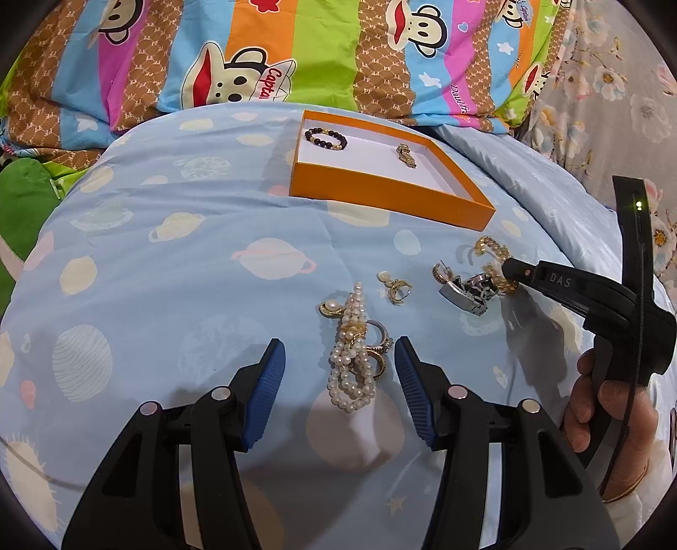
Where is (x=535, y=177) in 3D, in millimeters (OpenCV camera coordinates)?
(478, -238, 468)

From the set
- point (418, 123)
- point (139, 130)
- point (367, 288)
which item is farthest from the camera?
point (418, 123)

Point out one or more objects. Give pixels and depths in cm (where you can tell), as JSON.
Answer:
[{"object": "small gold hoop", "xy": [440, 275]}, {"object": "striped cartoon monkey quilt", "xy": [254, 63], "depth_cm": 35.2}, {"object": "pearl", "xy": [395, 285], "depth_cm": 17.3}]

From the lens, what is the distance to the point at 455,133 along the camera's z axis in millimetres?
487

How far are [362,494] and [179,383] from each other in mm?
101

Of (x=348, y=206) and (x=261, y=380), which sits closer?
(x=261, y=380)

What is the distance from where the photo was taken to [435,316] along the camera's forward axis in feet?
0.539

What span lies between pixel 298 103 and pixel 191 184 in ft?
1.053

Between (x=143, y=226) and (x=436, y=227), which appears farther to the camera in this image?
(x=436, y=227)

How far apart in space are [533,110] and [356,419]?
1318 millimetres

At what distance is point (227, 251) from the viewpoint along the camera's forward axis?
160mm

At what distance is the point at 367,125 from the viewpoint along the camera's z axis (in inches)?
13.77

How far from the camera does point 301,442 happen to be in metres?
0.099

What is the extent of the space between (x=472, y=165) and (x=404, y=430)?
51.3 cm

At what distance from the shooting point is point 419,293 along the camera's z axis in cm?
17.5

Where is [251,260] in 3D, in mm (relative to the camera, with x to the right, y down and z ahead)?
(-56, -9, 160)

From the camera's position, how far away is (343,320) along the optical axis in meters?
0.136

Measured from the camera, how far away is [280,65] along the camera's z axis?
14.69 inches
